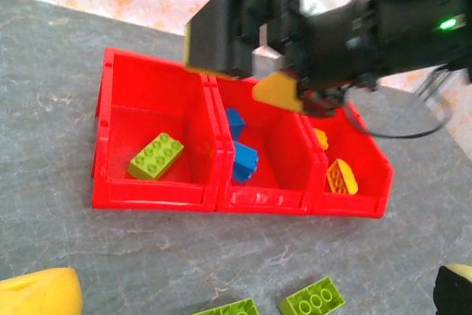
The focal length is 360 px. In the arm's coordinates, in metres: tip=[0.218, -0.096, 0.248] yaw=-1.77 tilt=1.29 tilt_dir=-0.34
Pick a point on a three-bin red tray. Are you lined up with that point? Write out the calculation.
Three-bin red tray: at (149, 97)
Spot straight below the gripper: below the picture
Gap right in the picture ≈ -0.045 m
Gap up in the picture ≈ 0.336 m
Picture right, in the arm's axes = (cos(yaw), sin(yaw)) = (cos(-1.77), sin(-1.77)) = (-0.198, -0.980)
Picture up, in the arm's axes = (-sin(yaw), cos(yaw)) = (0.980, -0.198)
Move = gap right * picture right + gap up * picture up = -0.045 * (-0.198, -0.980) + 0.336 * (0.980, -0.198) = (0.338, -0.022) m
Goal = tip + move = (0.218, -0.096) + (0.338, -0.022) = (0.556, -0.118) m
Length of the move = sqrt(0.338^2 + (-0.022)^2) = 0.339 m
Lined up (within 0.02 m)? 0.339 >= 0.02, so no
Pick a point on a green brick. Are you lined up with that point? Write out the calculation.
Green brick: at (313, 302)
Spot straight below the gripper: below the picture
Gap right in the picture ≈ 0.171 m
Gap up in the picture ≈ 0.117 m
Picture right, in the arm's axes = (cos(yaw), sin(yaw)) = (cos(-1.77), sin(-1.77)) = (-0.198, -0.980)
Picture up, in the arm's axes = (-sin(yaw), cos(yaw)) = (0.980, -0.198)
Move = gap right * picture right + gap up * picture up = 0.171 * (-0.198, -0.980) + 0.117 * (0.980, -0.198) = (0.081, -0.191) m
Goal = tip + move = (0.218, -0.096) + (0.081, -0.191) = (0.299, -0.287) m
Length of the move = sqrt(0.081^2 + (-0.191)^2) = 0.207 m
Lined up (within 0.02 m)? 0.207 >= 0.02, so no
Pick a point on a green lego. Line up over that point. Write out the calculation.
Green lego: at (155, 158)
Spot straight below the gripper: below the picture
Gap right in the picture ≈ -0.018 m
Gap up in the picture ≈ 0.240 m
Picture right, in the arm's axes = (cos(yaw), sin(yaw)) = (cos(-1.77), sin(-1.77)) = (-0.198, -0.980)
Picture up, in the arm's axes = (-sin(yaw), cos(yaw)) = (0.980, -0.198)
Move = gap right * picture right + gap up * picture up = -0.018 * (-0.198, -0.980) + 0.240 * (0.980, -0.198) = (0.239, -0.030) m
Goal = tip + move = (0.218, -0.096) + (0.239, -0.030) = (0.457, -0.126) m
Length of the move = sqrt(0.239^2 + (-0.030)^2) = 0.241 m
Lined up to begin with (within 0.02 m)? 0.241 >= 0.02, so no
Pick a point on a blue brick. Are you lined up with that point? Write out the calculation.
Blue brick: at (237, 124)
Spot straight below the gripper: below the picture
Gap right in the picture ≈ 0.072 m
Gap up in the picture ≈ 0.329 m
Picture right, in the arm's axes = (cos(yaw), sin(yaw)) = (cos(-1.77), sin(-1.77)) = (-0.198, -0.980)
Picture up, in the arm's axes = (-sin(yaw), cos(yaw)) = (0.980, -0.198)
Move = gap right * picture right + gap up * picture up = 0.072 * (-0.198, -0.980) + 0.329 * (0.980, -0.198) = (0.308, -0.136) m
Goal = tip + move = (0.218, -0.096) + (0.308, -0.136) = (0.526, -0.232) m
Length of the move = sqrt(0.308^2 + (-0.136)^2) = 0.337 m
Lined up (within 0.02 m)? 0.337 >= 0.02, so no
